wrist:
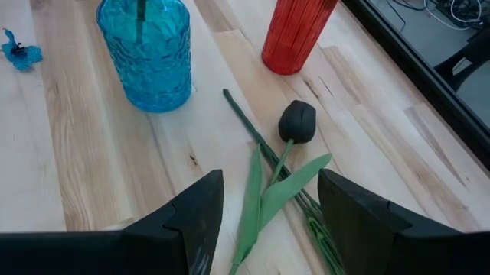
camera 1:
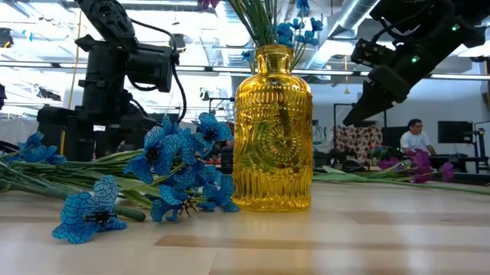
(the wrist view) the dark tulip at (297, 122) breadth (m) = 0.034
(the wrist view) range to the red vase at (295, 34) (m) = 0.244
